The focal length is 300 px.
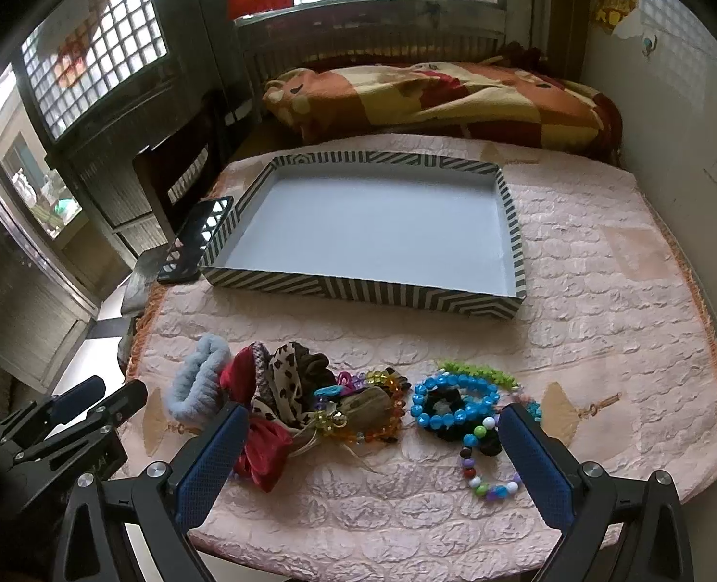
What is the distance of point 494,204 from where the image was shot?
0.34 metres

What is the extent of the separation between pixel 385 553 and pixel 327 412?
11.7cm

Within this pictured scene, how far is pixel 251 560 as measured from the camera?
14.4 cm

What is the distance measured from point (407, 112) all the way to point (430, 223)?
22.1 cm

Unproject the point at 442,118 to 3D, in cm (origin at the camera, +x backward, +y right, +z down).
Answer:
(-41.3, 13.2, -28.6)

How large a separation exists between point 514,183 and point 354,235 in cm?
25.7

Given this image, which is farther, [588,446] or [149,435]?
[149,435]

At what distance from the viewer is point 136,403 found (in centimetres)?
13.8

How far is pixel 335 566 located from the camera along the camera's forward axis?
0.14 metres

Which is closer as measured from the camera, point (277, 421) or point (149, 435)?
point (277, 421)

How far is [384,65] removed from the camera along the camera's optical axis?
0.51m

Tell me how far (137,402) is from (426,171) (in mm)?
402

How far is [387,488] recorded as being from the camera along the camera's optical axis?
18.0cm

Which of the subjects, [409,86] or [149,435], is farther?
[409,86]

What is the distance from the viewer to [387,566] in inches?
5.49

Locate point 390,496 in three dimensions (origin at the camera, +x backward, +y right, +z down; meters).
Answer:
(-0.177, 0.022, 0.148)

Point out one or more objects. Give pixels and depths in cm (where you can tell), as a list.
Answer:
- leopard-print scrunchie [290,379]: 19.3 cm
- red scrunchie [263,454]: 16.5 cm
- light blue fluffy scrunchie [198,379]: 20.5 cm
- multicoloured bead bracelet [487,466]
- blue bead bracelet [451,403]
- empty striped tray [367,293]: 25.9 cm

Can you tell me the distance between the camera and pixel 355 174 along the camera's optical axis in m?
0.40
